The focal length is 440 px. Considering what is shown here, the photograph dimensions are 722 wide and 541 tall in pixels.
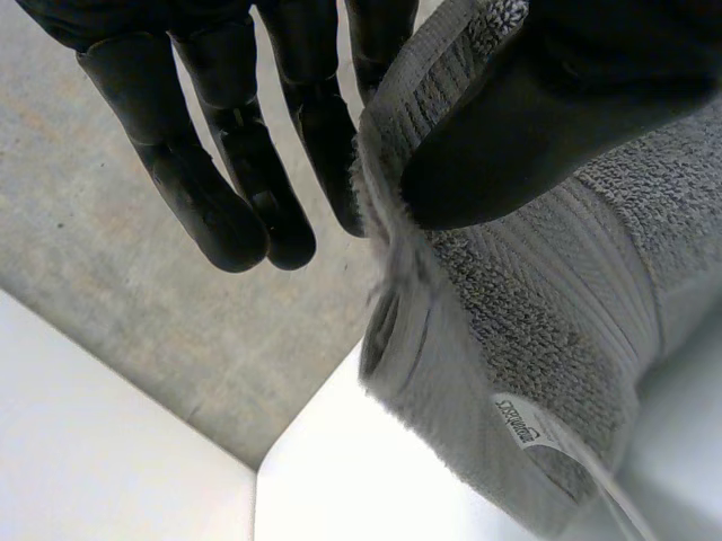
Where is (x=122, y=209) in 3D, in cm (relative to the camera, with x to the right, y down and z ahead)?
(-36.2, -9.9, 66.5)

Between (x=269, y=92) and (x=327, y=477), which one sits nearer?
(x=327, y=477)

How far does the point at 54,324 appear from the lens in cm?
64.9

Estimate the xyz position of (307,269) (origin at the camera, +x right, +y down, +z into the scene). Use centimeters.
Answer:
(-9.0, -0.7, 73.0)

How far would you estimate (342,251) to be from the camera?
2.433ft

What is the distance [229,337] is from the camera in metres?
0.710

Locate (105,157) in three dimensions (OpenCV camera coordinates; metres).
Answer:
(-0.384, -0.175, 0.657)

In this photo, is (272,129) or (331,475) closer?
(331,475)

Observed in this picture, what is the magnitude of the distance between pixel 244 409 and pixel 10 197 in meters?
0.465

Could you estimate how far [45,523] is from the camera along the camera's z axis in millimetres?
394

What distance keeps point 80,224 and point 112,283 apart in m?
0.097

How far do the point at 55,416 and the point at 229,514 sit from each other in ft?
0.804

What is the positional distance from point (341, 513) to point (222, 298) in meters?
0.380

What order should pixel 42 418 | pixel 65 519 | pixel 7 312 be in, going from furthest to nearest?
pixel 7 312 > pixel 42 418 > pixel 65 519

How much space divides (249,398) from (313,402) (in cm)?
10.3

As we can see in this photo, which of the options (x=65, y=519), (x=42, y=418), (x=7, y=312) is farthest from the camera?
(x=7, y=312)

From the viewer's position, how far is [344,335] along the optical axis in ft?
2.462

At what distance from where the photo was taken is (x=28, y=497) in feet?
1.319

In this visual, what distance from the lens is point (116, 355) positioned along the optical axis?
2.209 feet

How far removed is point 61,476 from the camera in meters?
0.446

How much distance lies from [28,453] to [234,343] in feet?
1.014

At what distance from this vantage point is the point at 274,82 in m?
0.700

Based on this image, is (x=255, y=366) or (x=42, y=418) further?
(x=255, y=366)
